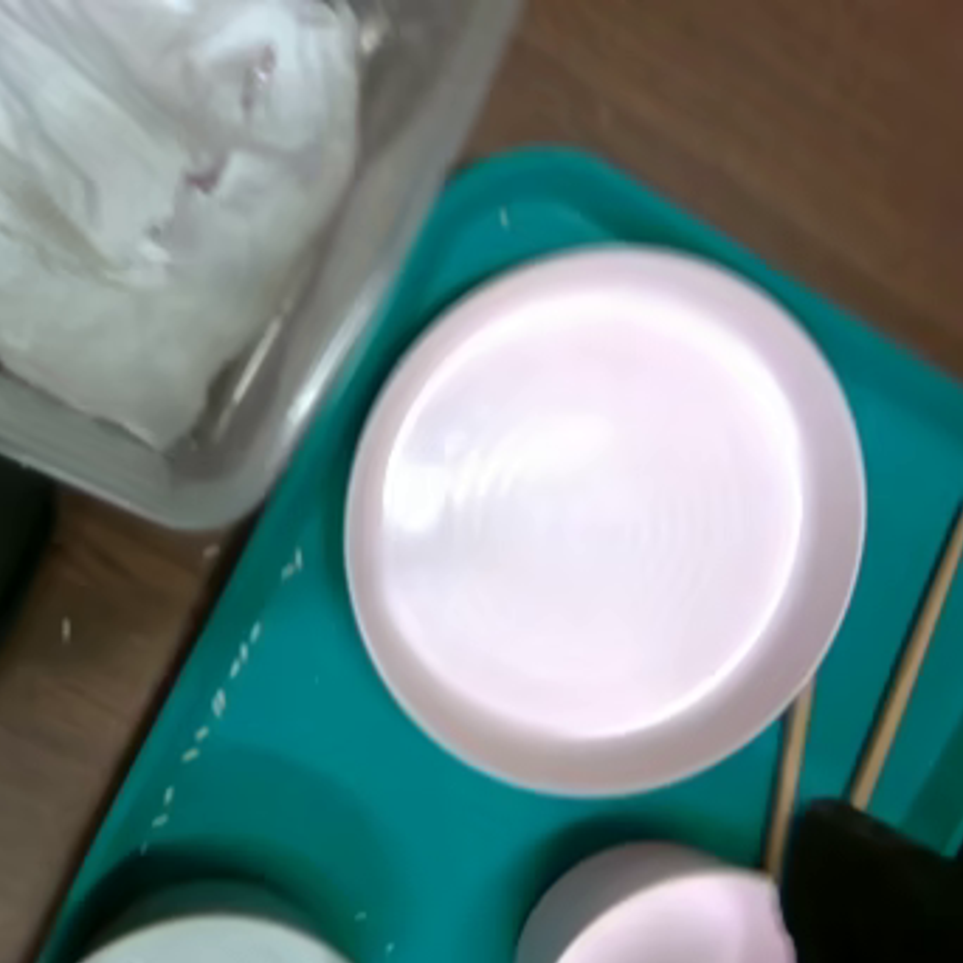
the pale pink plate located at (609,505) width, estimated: 19 cm
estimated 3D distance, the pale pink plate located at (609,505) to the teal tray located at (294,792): 15 cm
